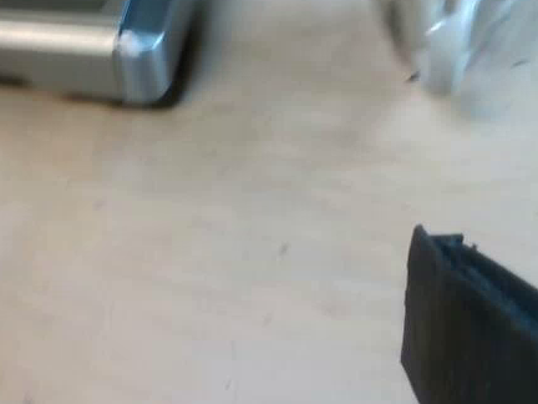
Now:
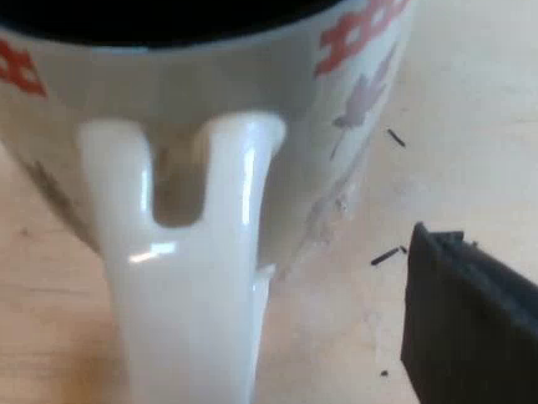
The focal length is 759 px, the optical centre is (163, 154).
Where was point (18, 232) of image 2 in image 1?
[347, 43]
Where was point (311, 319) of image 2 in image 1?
[478, 90]
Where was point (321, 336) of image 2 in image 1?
[482, 96]
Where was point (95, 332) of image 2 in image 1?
[381, 85]
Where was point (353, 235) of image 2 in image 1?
[505, 59]
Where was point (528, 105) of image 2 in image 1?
out of view
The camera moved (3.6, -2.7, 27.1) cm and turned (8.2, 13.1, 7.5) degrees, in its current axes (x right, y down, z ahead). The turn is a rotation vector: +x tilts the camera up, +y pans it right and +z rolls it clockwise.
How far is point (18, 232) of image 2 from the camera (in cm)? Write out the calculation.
Same point in image 1: (347, 43)
Lens distortion: small
With the camera's turn undone = (347, 43) rotated by (-8.2, -13.1, -7.5) degrees = (161, 143)
Parallax in x = 161 − 18 = 143 px
Pixels from centre = 161 − 163 = -2 px
Depth = (focal length × move right − pixels from centre × move ahead) ÷ parallax = (759 × 3.6 − (-2) × 27.1) ÷ 143 = (2732.4 − (-54.2)) ÷ 143 = 2786.6 ÷ 143 = 19.5 cm
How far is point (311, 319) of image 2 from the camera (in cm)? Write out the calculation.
Same point in image 1: (478, 90)
Lens distortion: small
With the camera's turn undone = (478, 90) rotated by (-8.2, -13.1, -7.5) degrees = (285, 173)
Parallax in y = 173 − 319 = -146 px
Pixels from centre = 173 − 154 = 19 px
Depth = (focal length × move down − pixels from centre × move ahead) ÷ parallax = (759 × (-2.7) − 19 × 27.1) ÷ (-146) = (-2049.3 − 514.9) ÷ (-146) = -2564.2 ÷ (-146) = 17.6 cm
